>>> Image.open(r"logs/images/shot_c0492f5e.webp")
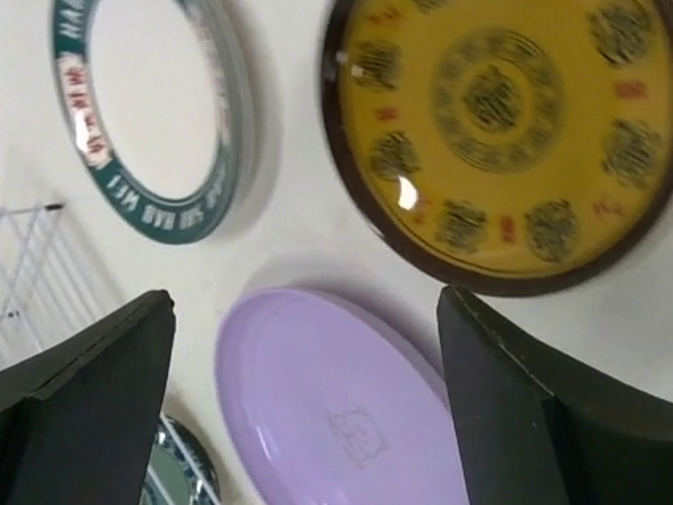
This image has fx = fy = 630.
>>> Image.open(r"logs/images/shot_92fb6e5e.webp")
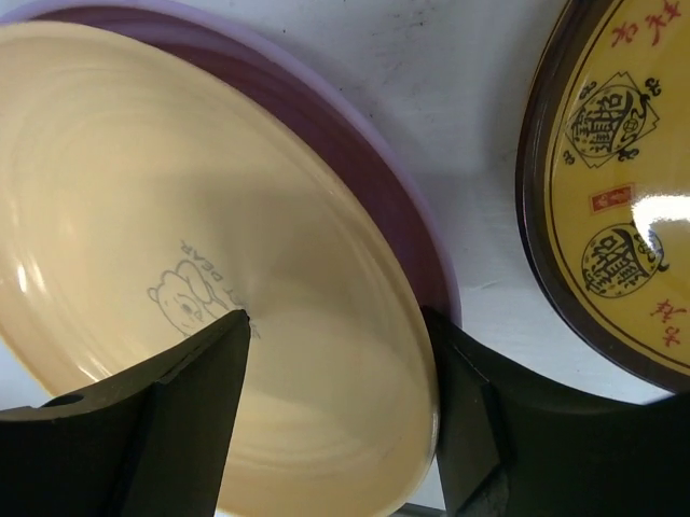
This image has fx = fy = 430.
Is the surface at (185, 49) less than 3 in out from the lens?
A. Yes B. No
B
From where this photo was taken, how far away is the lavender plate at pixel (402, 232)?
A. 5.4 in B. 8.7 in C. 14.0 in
A
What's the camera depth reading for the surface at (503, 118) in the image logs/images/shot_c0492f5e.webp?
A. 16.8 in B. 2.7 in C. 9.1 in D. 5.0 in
C
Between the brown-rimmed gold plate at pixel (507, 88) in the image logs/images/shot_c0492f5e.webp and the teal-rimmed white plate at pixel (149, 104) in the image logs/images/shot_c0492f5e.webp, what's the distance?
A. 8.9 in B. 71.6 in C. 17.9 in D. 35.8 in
A
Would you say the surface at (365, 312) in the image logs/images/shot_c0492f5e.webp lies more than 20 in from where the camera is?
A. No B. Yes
A
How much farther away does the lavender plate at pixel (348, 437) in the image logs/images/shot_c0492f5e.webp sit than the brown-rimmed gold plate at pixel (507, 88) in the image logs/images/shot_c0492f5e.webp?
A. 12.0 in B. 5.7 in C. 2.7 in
B
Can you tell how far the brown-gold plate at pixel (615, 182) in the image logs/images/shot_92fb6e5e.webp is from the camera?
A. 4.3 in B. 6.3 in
A
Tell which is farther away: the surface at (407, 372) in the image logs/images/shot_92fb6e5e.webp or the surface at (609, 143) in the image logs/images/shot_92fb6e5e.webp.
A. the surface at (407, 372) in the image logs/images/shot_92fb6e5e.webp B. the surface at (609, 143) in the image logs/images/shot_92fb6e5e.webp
A
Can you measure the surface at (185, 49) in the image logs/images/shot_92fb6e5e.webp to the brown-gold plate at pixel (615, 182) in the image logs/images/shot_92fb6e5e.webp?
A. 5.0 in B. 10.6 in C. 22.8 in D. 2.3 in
A
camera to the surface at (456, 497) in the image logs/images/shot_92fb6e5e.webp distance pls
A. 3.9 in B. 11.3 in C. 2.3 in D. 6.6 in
A
